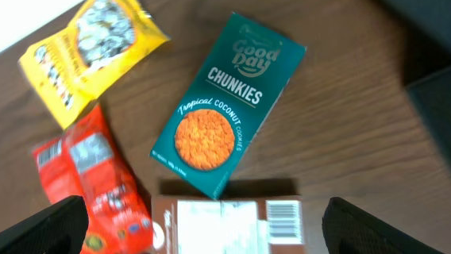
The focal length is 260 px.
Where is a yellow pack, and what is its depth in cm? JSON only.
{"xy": [79, 59], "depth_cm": 29.2}
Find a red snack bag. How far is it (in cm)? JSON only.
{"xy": [82, 166], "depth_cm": 27.6}
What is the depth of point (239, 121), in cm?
23.2
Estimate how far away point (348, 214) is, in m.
0.079
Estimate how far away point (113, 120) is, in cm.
30.9
